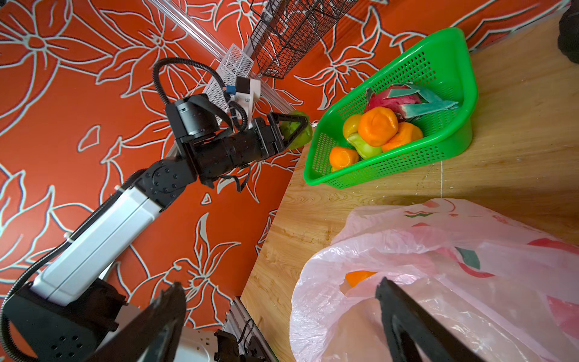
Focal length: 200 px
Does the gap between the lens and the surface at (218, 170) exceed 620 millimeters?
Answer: No.
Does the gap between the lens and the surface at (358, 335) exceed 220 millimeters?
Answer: Yes.
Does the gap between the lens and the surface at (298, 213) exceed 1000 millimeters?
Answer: No.
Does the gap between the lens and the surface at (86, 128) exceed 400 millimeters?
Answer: Yes.
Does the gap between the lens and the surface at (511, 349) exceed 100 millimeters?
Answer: Yes.
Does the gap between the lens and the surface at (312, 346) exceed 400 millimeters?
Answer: No.
